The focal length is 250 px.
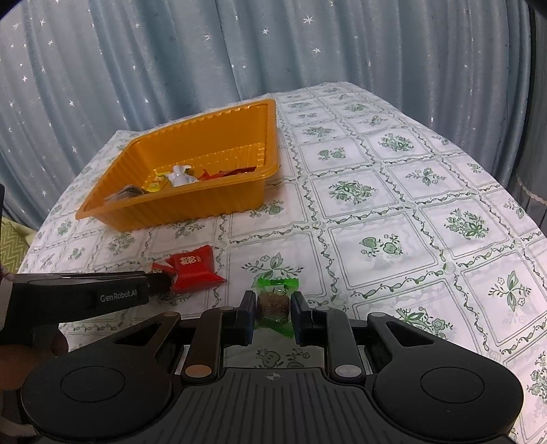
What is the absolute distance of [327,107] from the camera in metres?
0.48

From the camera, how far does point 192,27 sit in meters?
0.50

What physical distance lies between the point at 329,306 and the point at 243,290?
0.07 metres

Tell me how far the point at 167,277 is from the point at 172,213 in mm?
104

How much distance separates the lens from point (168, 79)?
25.88 inches

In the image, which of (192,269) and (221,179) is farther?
(221,179)

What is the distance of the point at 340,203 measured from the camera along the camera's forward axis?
266 mm

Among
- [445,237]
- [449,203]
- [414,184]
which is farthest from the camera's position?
[414,184]

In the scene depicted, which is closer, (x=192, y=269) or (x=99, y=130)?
(x=192, y=269)

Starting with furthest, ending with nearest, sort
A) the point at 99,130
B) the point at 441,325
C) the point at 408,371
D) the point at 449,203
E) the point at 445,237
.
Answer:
the point at 99,130
the point at 449,203
the point at 445,237
the point at 441,325
the point at 408,371

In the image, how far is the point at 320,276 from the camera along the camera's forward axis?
20.8 cm

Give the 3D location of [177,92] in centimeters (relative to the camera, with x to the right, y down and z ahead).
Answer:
(-31.0, -46.5, 69.2)

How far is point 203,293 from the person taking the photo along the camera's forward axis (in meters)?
0.22

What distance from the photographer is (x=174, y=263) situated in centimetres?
21.6

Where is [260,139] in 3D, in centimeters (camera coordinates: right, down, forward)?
(-2.0, -15.5, 38.8)

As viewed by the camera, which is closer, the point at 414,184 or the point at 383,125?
the point at 414,184

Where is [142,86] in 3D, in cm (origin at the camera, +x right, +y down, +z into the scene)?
(-41.3, -47.4, 62.9)

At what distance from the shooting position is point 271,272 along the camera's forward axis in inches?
8.71

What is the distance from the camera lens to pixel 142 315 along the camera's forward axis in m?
0.21

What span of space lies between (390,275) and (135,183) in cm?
39.4

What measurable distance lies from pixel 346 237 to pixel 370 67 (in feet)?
2.54

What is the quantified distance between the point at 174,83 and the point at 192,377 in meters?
0.86

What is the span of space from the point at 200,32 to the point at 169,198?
58.9 cm
